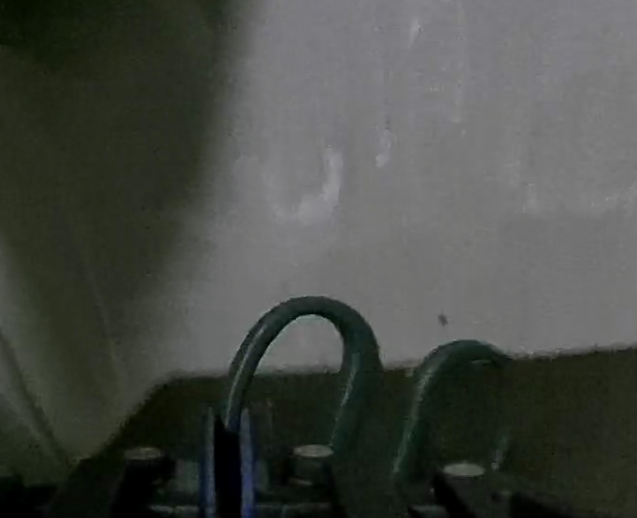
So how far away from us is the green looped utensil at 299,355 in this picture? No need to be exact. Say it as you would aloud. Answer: forty-two centimetres
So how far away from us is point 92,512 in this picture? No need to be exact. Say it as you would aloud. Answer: eight centimetres
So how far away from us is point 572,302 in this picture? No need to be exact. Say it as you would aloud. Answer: thirty-two centimetres
